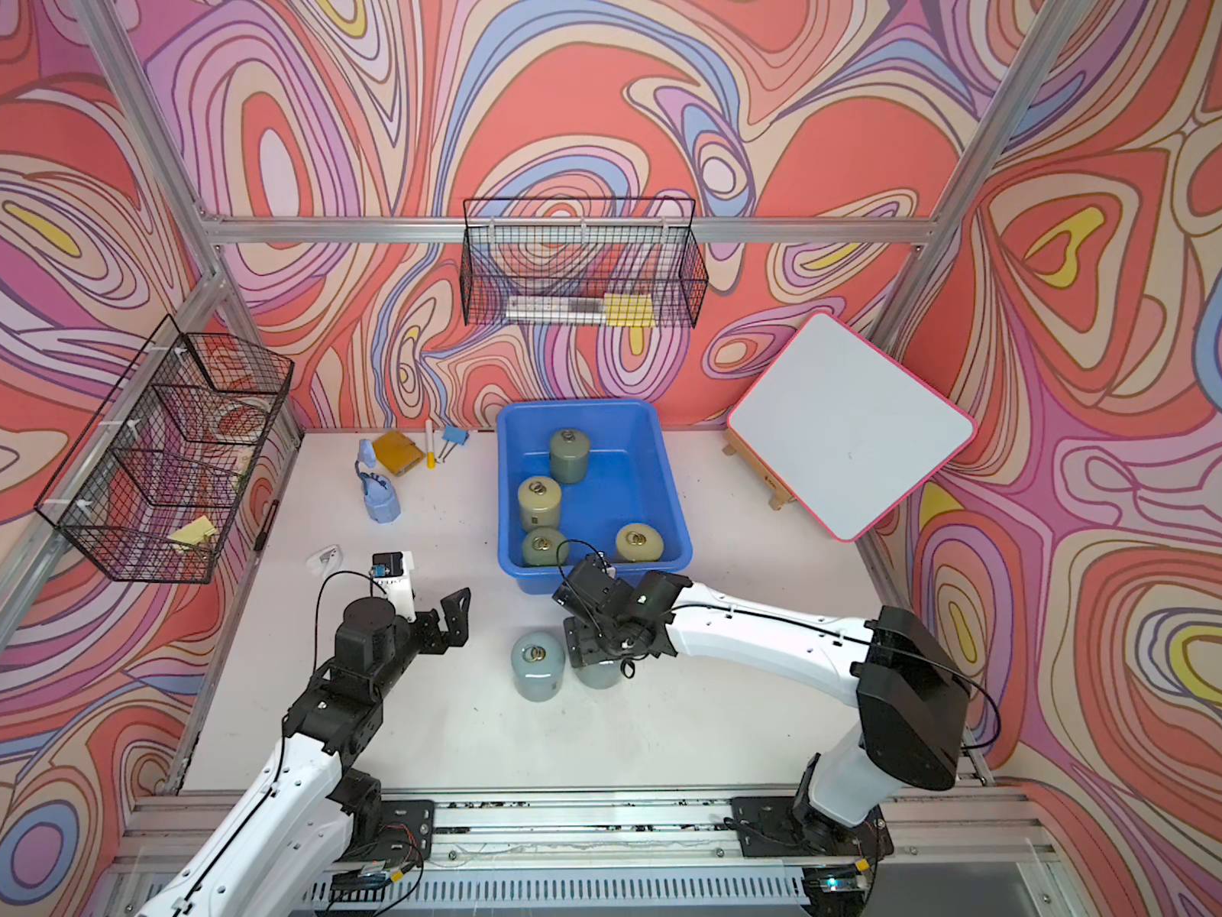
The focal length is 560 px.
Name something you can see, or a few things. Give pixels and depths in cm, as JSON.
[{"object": "blue plastic basket", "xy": [628, 513], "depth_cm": 106.9}, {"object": "yellow-green tea canister", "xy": [634, 542], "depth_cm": 93.0}, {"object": "blue spray bottle", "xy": [379, 500], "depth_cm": 102.3}, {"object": "dark green tea canister", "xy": [570, 448], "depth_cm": 108.6}, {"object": "yellow box in basket", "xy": [621, 309], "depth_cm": 83.6}, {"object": "wooden board easel", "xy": [780, 496], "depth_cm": 105.9}]
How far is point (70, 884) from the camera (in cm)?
66.6
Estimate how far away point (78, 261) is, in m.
0.681
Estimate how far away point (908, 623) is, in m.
0.467
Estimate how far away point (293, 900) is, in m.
0.556
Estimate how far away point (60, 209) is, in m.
0.659
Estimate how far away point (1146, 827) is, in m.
0.619
